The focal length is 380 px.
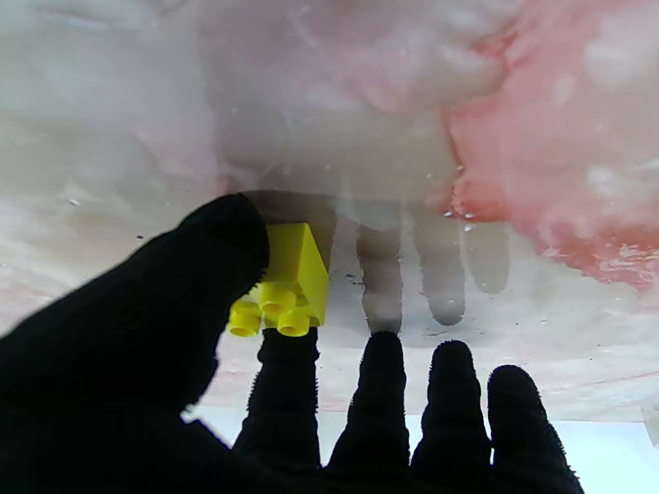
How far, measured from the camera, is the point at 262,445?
103 millimetres

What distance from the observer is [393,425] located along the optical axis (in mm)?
120

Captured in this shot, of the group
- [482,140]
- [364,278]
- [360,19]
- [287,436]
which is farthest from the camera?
[364,278]

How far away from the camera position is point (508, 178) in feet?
0.31

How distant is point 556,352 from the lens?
196 millimetres

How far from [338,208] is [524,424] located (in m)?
0.09

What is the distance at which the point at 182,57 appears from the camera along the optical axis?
7.3 cm

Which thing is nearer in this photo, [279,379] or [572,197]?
[572,197]

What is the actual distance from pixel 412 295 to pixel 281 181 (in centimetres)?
7.7

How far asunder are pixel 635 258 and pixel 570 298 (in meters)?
0.03

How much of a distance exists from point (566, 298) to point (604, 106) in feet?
0.31

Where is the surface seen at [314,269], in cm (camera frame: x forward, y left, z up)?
(11.9, 0.5, -0.7)

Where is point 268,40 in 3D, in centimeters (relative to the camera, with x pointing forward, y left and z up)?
(6.9, 1.1, 3.8)

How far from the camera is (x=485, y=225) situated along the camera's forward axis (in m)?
0.11

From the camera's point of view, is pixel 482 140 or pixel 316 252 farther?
pixel 316 252

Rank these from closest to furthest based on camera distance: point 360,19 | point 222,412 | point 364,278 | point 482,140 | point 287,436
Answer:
point 360,19 < point 482,140 < point 287,436 < point 364,278 < point 222,412

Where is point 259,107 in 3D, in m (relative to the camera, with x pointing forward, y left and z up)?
(0.081, 0.015, 0.030)

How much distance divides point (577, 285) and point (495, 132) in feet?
0.29

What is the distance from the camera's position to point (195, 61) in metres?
0.07

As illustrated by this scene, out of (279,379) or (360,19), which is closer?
(360,19)

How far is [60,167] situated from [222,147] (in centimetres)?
4.5

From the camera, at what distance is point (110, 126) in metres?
0.09

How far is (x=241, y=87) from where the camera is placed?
7.8cm
